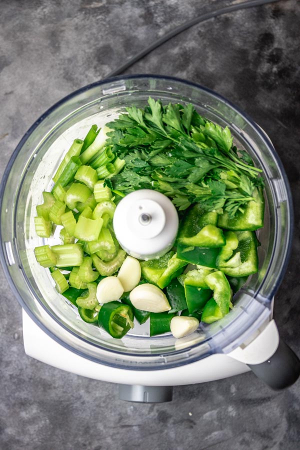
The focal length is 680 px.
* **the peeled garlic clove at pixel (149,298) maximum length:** 3 centimeters.
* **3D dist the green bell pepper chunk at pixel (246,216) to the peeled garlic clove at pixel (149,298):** 9 centimeters.
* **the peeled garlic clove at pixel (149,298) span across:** 2 centimeters.
